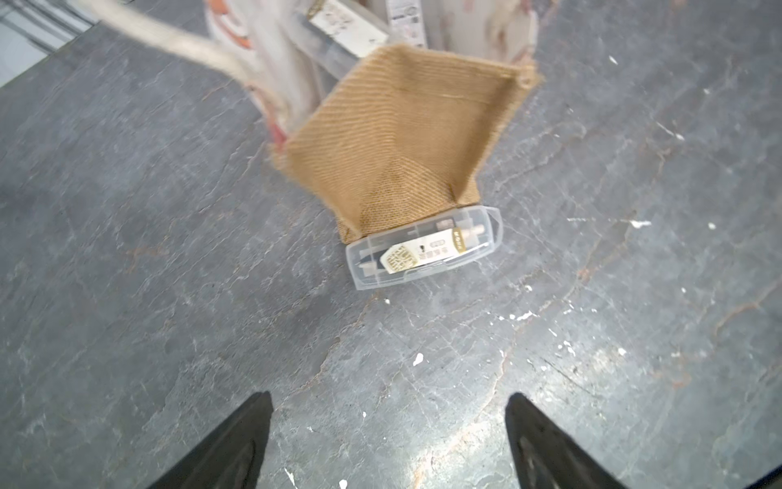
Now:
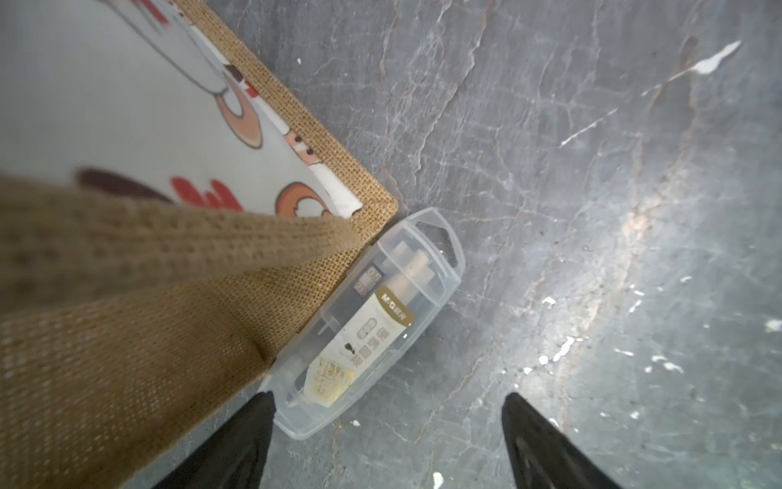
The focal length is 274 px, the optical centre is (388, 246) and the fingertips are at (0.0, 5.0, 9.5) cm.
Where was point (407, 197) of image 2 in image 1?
[484, 199]
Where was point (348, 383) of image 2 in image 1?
[411, 266]
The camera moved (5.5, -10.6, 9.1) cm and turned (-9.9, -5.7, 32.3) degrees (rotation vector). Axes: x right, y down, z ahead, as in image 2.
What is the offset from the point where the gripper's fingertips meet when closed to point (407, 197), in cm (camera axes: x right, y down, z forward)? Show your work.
Same point in image 1: (484, 199)
Lens distortion: small
Corrected for the turn = (484, 199) rotated by (9.9, 5.7, -32.3) degrees = (463, 90)
Parallax in y = 90 − 197 = -107 px
Pixels from centre = 90 − 246 = -156 px
Depth = (focal length × move down − pixels from centre × move ahead) / parallax = (274 × (-10.6) − (-156) × 9.1) / (-107) = (-2904.4 − (-1419.6)) / (-107) = -1484.8 / (-107) = 13.9 cm
Right of the camera ≈ 0.9 cm
Down from the camera ≈ -2.3 cm
From the fingertips = (right, down, depth) − fingertips = (0.9, -2.3, 13.9) − (0.0, 5.0, 9.5) = (0.9, -7.3, 4.4) cm
Between the fingers? no
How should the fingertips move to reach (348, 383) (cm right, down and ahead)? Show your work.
Same point in image 1: (411, 266)
Lens distortion: small
Corrected for the turn = (411, 266) rotated by (9.9, 5.7, -32.3) degrees = (432, 198)
Parallax in y = 198 − 383 = -185 px
Pixels from centre = 198 − 246 = -48 px
Depth = (focal length × move down − pixels from centre × move ahead) / parallax = (274 × (-10.6) − (-48) × 9.1) / (-185) = (-2904.4 − (-436.8)) / (-185) = -2467.6 / (-185) = 13.3 cm
Right of the camera ≈ -1.9 cm
Down from the camera ≈ 6.2 cm
From the fingertips = (right, down, depth) − fingertips = (-1.9, 6.2, 13.3) − (0.0, 5.0, 9.5) = (-1.9, 1.2, 3.8) cm
Between the fingers? no
